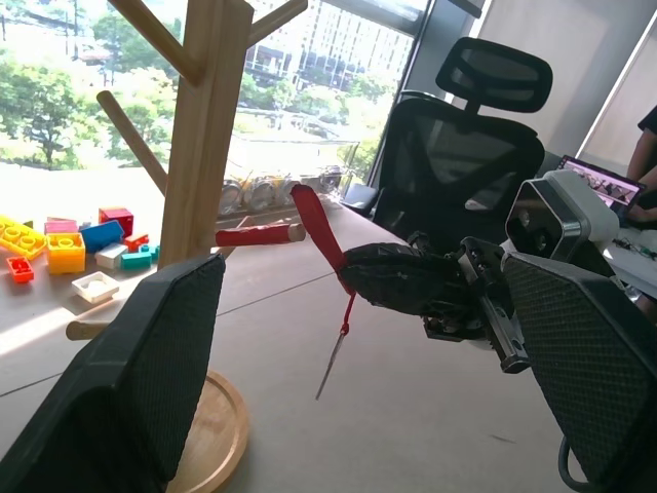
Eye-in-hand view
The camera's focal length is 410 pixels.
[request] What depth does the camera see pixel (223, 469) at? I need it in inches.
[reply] 10.6
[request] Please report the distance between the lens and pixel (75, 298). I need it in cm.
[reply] 38.5
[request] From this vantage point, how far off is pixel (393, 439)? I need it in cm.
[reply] 34.3
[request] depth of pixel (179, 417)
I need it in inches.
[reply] 2.9
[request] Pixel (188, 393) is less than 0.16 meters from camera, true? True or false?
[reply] True
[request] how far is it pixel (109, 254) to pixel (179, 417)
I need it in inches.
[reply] 16.2
